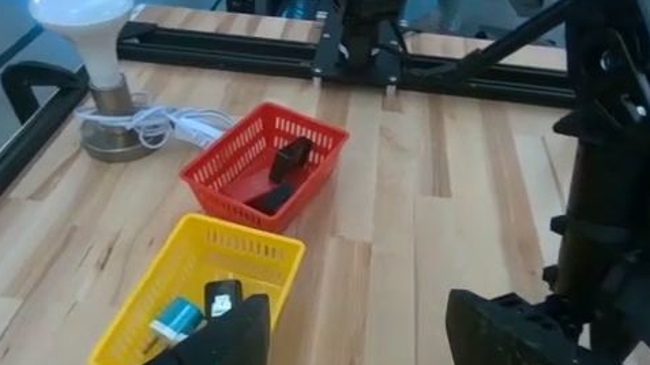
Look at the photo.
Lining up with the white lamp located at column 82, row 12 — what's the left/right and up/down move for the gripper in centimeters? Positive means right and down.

(-23.5, -11.2)

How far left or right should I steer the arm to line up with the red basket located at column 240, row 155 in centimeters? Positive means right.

-10.4

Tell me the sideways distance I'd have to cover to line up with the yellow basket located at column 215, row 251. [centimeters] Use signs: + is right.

-11.0

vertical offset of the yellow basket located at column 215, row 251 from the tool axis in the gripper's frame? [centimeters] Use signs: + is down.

9.7

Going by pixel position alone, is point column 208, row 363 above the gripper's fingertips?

no

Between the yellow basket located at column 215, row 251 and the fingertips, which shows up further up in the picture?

the yellow basket located at column 215, row 251

